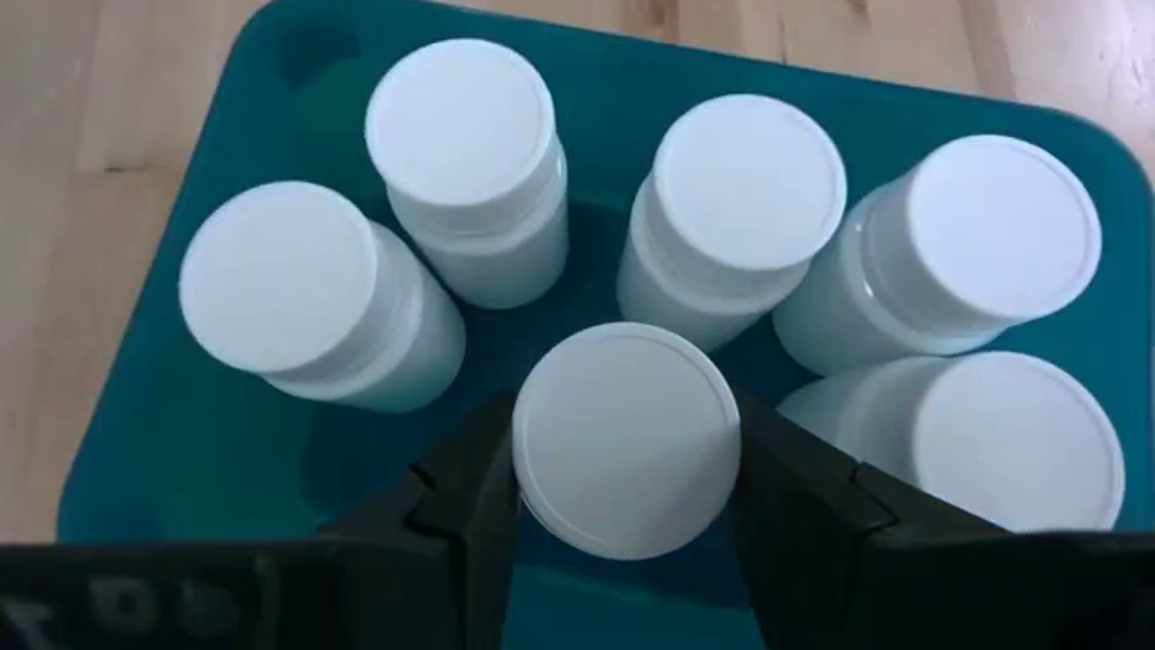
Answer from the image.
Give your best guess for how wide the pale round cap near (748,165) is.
35 mm
